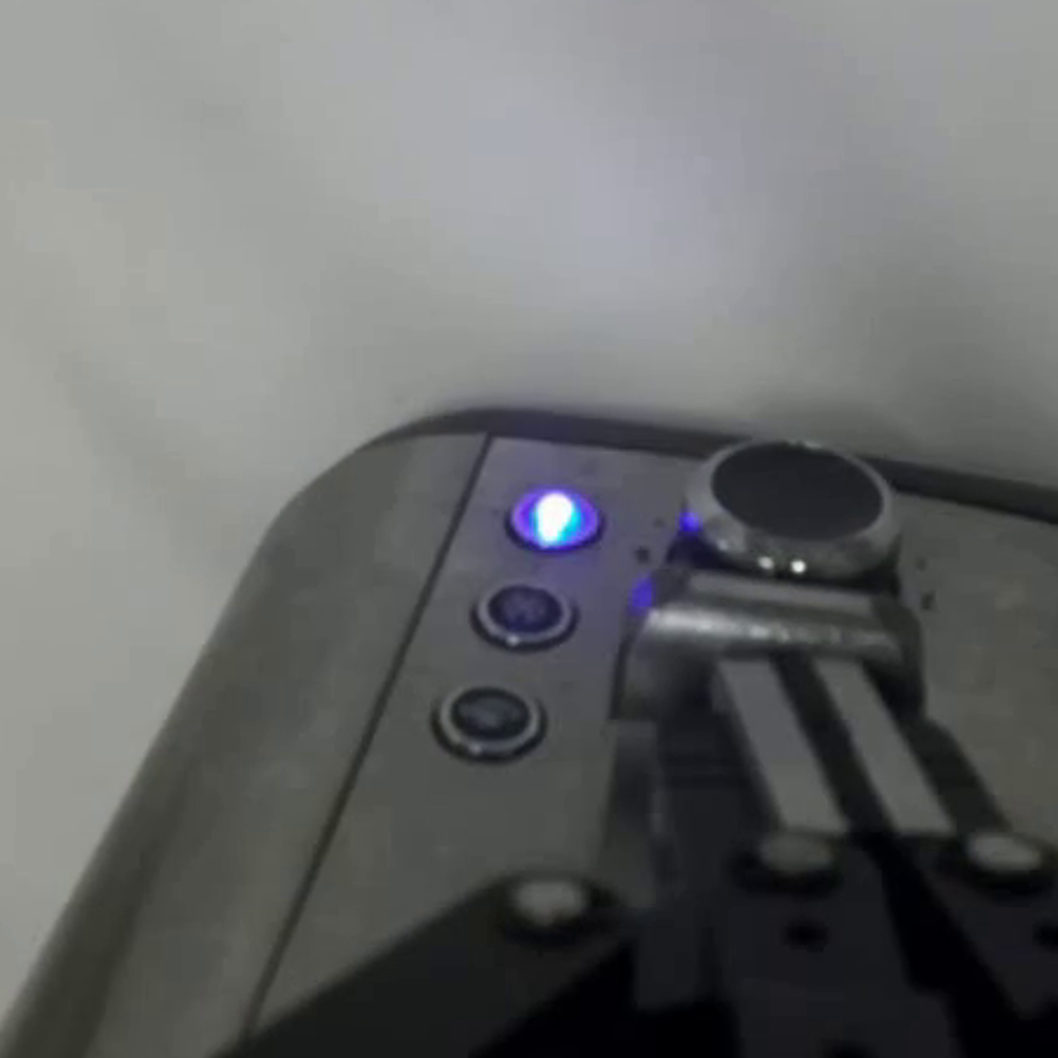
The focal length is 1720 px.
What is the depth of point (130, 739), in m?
0.31
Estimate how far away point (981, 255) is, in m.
0.23
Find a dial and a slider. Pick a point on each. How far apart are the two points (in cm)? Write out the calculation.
Dial: at (791, 499), depth: about 18.4 cm
Slider: at (769, 624), depth: about 17.4 cm
Offset in the image plane: about 1.4 cm
Depth offset = 18.4 - 17.4 = 1.0 cm
Total distance = sqrt(offset in the image plane^2 + depth offset^2) = sqrt(1.4^2 + 1.0^2) = 1.7 cm
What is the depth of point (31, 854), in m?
0.33
